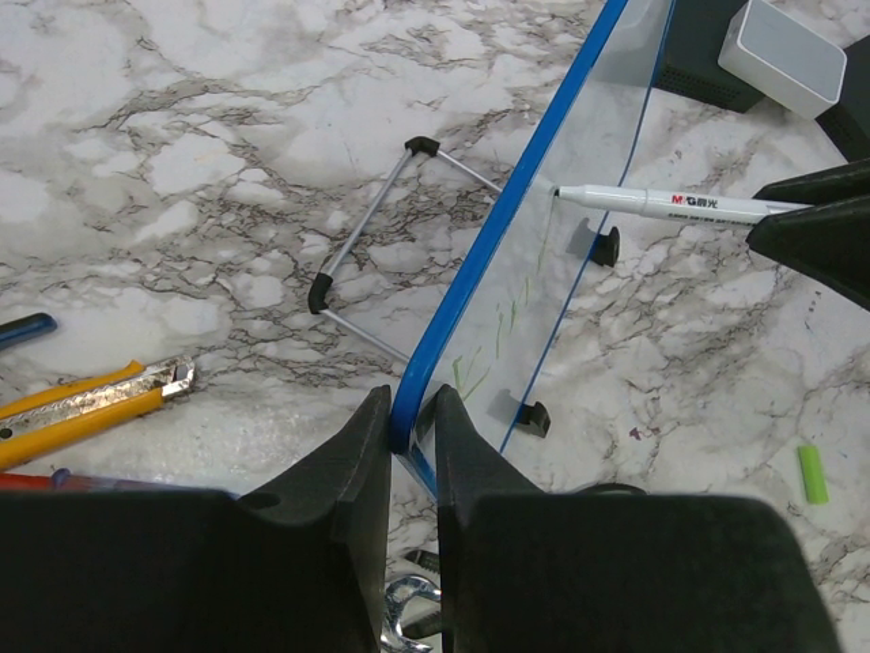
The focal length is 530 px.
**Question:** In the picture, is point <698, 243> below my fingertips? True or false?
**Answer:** false

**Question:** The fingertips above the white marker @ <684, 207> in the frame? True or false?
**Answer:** false

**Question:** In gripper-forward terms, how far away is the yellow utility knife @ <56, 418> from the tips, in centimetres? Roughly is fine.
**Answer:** 6 centimetres

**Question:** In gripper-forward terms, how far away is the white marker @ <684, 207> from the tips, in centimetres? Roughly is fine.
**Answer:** 7 centimetres

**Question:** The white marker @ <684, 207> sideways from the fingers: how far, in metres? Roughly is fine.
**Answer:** right: 0.09 metres

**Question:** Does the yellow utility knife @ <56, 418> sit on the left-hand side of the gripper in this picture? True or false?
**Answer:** true

